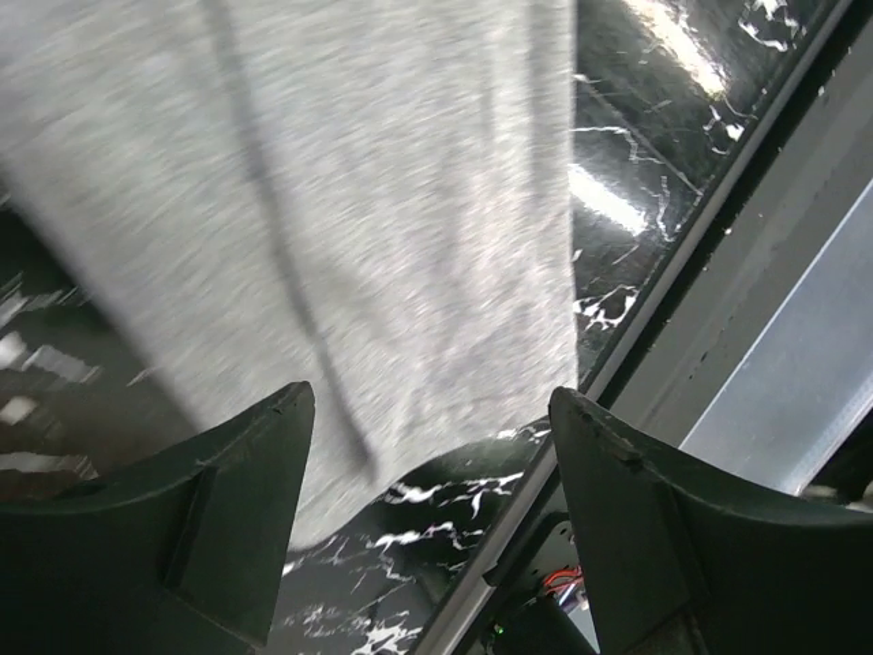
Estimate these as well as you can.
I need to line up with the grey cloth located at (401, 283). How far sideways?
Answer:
left by 1.3 cm
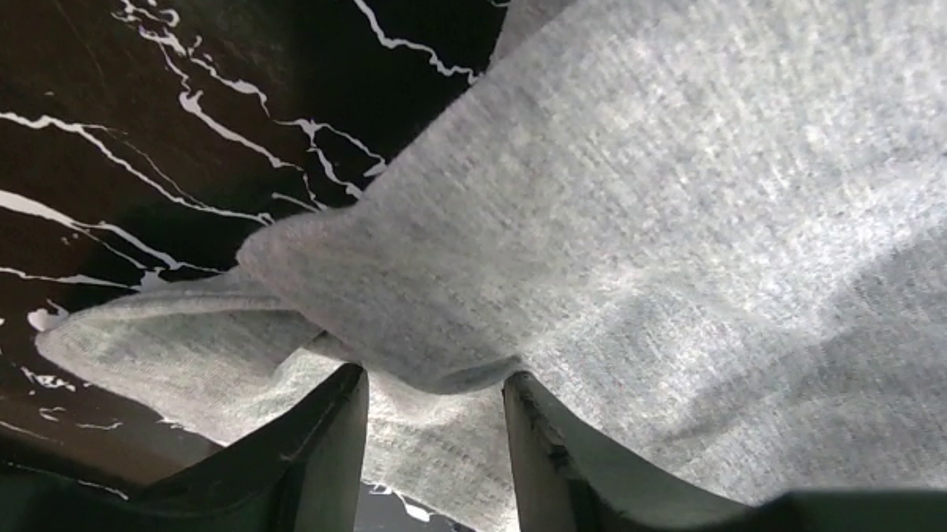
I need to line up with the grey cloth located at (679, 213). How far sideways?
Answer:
right by 3.9 cm
